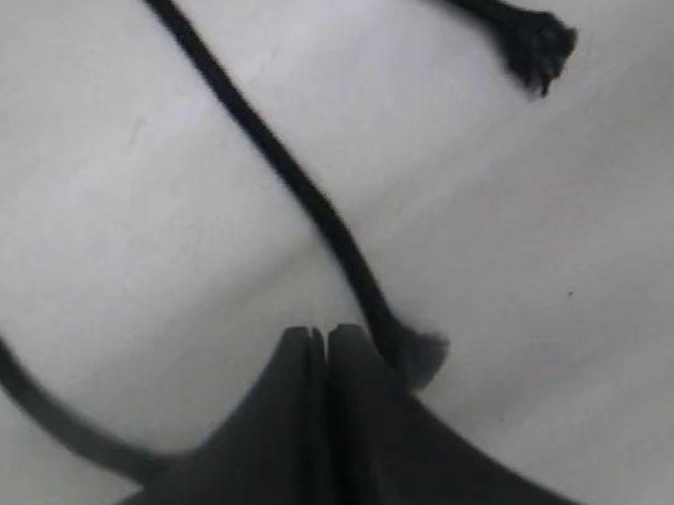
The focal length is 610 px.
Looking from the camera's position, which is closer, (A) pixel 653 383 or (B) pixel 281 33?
(B) pixel 281 33

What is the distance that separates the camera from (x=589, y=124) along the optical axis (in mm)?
198

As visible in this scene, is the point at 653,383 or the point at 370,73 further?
the point at 653,383

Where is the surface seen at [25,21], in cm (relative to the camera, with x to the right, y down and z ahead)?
(-9.1, -6.7, 17.8)

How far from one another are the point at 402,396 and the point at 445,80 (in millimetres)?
129

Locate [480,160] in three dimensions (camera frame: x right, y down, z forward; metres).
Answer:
(0.046, -0.029, 0.197)

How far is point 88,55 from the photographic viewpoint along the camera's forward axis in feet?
0.592

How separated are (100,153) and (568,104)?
0.479 ft

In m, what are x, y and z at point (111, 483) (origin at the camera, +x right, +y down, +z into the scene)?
(-0.073, 0.075, 0.201)

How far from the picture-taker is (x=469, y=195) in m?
0.198

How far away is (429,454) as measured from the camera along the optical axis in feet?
0.238

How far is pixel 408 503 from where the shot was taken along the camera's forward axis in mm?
61

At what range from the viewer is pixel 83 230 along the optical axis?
0.189 m

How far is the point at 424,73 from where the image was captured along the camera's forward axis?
0.190 meters

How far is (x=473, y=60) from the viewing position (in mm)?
191

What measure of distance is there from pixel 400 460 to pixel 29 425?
6.54 inches

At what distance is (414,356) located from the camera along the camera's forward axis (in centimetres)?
20.5

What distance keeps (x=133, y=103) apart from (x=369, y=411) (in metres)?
0.137

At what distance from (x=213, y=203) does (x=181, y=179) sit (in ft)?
0.039

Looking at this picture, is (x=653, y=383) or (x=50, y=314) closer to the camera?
(x=50, y=314)

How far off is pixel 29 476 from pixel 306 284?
108mm
